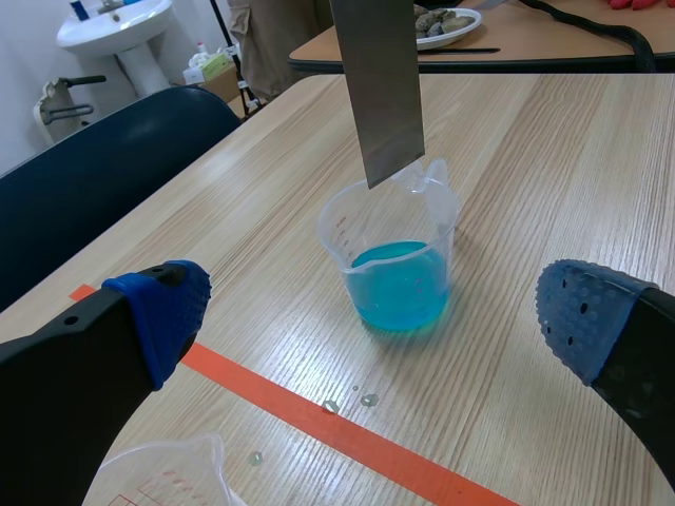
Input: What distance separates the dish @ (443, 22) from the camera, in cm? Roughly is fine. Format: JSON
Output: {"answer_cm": 69}
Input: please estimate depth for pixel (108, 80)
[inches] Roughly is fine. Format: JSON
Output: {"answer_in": 83}
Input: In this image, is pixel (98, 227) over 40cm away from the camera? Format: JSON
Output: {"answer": true}
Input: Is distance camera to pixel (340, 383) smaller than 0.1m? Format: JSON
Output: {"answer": false}
